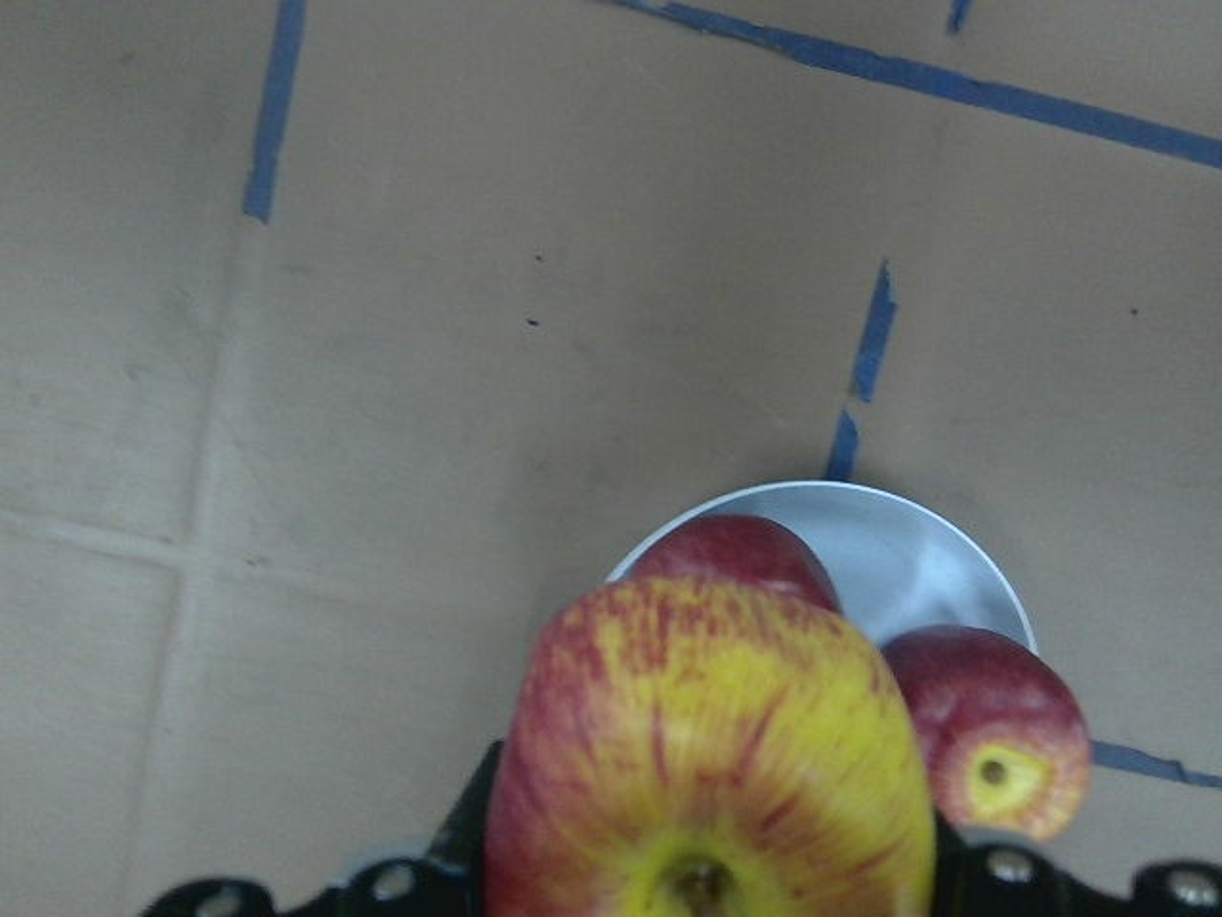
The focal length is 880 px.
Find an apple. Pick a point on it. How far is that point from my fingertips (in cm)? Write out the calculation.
Where the fingertips would meet: at (682, 784), depth: about 16.0 cm
Apple: at (711, 755), depth: about 11.8 cm
Forward = object depth - fingertip depth = 11.8 - 16.0 = -4.2 cm
Right of the fingertips: about 0.1 cm
Down from the fingertips: about -2.0 cm
Distance = sqrt(forward^2 + right^2 + down^2) = sqrt((-4.2)^2 + 0.1^2 + (-2.0)^2) = 4.7 cm
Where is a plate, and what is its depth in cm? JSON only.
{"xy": [905, 572], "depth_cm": 34.5}
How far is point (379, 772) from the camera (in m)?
0.36
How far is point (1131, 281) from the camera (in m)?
0.33
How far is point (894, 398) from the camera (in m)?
0.34
